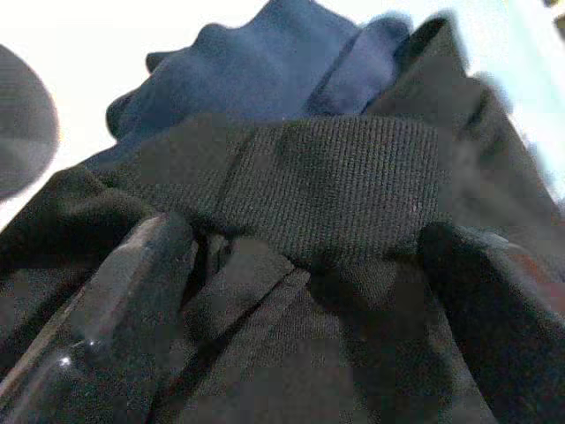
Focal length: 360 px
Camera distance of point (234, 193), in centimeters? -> 10.8 cm
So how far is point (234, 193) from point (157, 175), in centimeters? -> 2.5 cm
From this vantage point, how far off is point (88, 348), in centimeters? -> 5.5 cm
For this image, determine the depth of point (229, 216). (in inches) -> 4.1 in
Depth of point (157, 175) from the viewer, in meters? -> 0.110 m
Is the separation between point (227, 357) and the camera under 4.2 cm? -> no
